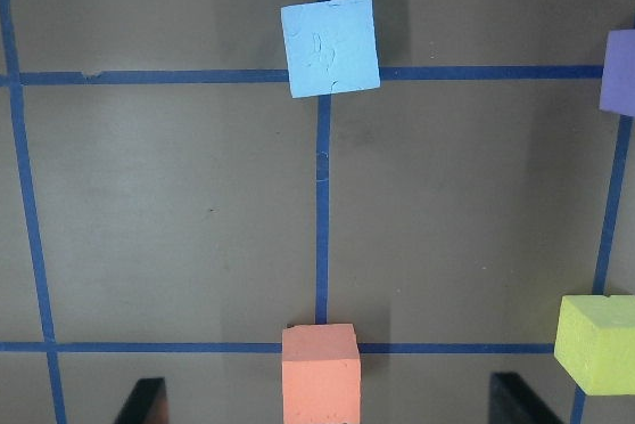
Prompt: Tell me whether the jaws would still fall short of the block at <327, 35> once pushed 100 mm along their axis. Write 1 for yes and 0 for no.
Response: 1

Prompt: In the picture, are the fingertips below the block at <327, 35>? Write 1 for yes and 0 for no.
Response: 1

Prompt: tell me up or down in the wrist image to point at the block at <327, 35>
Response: up

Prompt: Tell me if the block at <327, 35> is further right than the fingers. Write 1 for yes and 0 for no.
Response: 1

